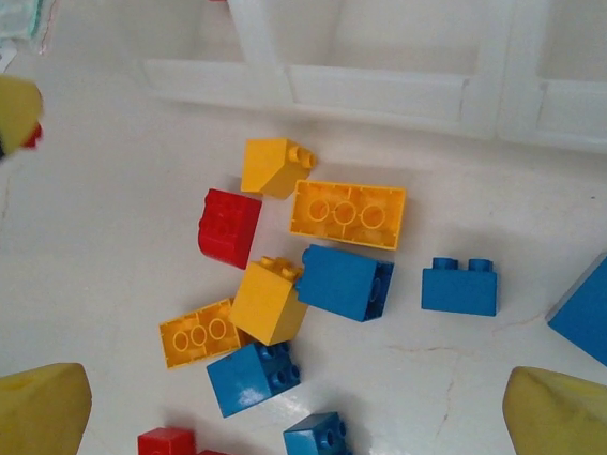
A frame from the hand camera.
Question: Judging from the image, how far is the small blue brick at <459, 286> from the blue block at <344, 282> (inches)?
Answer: About 2.2 inches.

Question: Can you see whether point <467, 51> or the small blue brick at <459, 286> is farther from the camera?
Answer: Point <467, 51>.

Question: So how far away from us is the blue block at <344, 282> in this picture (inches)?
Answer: About 8.4 inches.

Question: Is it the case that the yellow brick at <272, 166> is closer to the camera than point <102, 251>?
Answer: Yes.

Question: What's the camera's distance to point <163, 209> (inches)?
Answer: About 12.7 inches.

